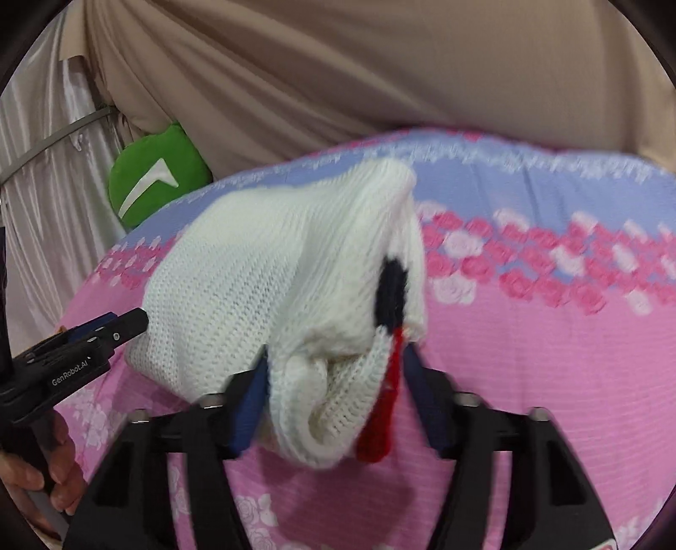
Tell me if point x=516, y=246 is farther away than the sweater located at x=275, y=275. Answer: yes
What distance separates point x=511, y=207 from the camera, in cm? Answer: Around 23.9 centimetres.
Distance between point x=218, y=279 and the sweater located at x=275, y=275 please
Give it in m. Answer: 0.042 metres
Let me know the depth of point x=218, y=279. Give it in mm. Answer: 158 millimetres or so.
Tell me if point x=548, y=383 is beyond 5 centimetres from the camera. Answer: yes
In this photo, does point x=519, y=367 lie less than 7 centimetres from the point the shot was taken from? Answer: no
